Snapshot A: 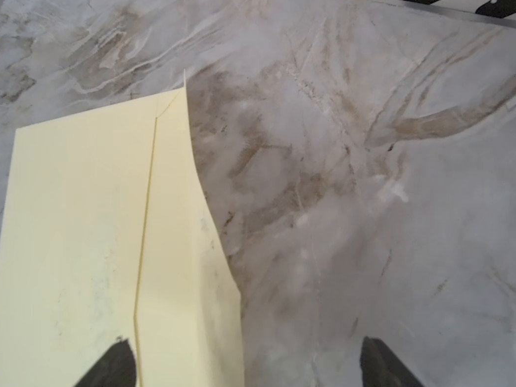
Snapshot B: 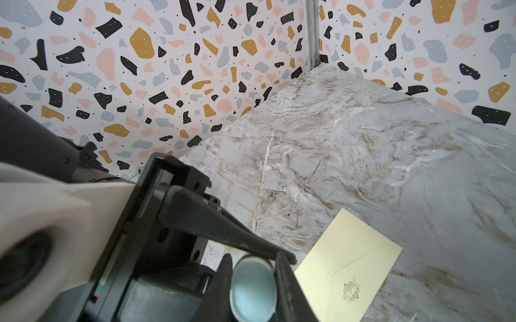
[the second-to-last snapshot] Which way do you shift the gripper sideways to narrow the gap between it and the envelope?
left
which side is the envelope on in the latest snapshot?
right
